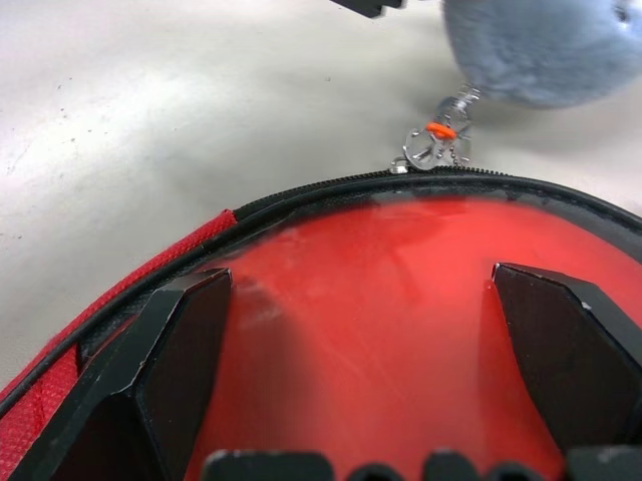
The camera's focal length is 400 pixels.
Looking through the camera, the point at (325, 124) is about 16 cm away.
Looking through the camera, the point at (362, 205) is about 12 cm away.
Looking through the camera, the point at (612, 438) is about 6 cm away.
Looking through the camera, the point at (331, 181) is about 12 cm away.
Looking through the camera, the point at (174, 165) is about 15 cm away.
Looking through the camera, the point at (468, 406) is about 9 cm away.
